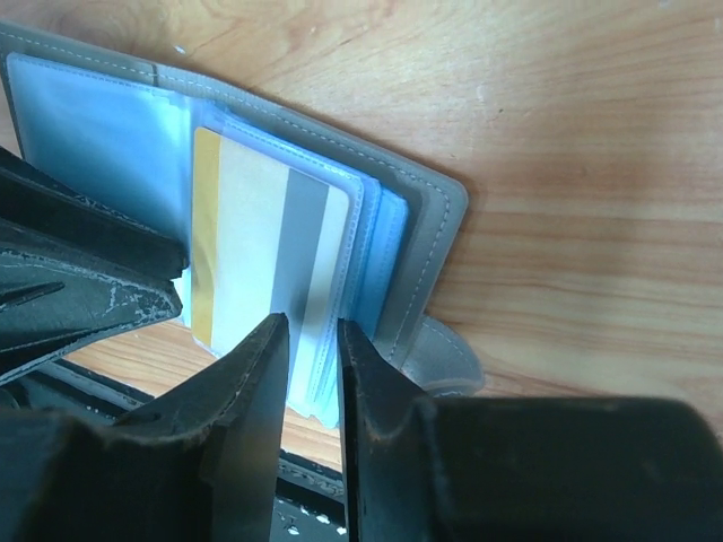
**depth from camera for the spot at 241,453
Report lengths in cm. Use a full sentence.**
The z-distance from the camera to the spot at 241,453 is 7.8 cm.

**Checking: how far is the spot at 493,88 from my camera right now, in cm? Use a full sentence.**
From where the picture was taken, the spot at 493,88 is about 10.9 cm away.

**How far away from the viewer does the spot at 574,268 sit, in cm? Tell me briefly.**
The spot at 574,268 sits 11.7 cm from the camera.

**the depth at the spot at 569,207, in cm? Use a full sentence.**
Measured from the camera, the spot at 569,207 is 11.2 cm away.

**Estimate how far from the lens the spot at 289,352 is. Report lengths in cm. Use a full sentence.**
The camera sees the spot at 289,352 at a depth of 15.7 cm.

**Okay, the spot at 227,263 versus the spot at 576,224: which one's closer to the camera? Use a full sentence.**
Of the spot at 227,263 and the spot at 576,224, nearest the camera position is the spot at 576,224.

**Now find how far the spot at 241,453 is from the spot at 569,207. Report lengths in cm. Reply in plain English.**
Straight-line distance, the spot at 569,207 to the spot at 241,453: 8.7 cm.

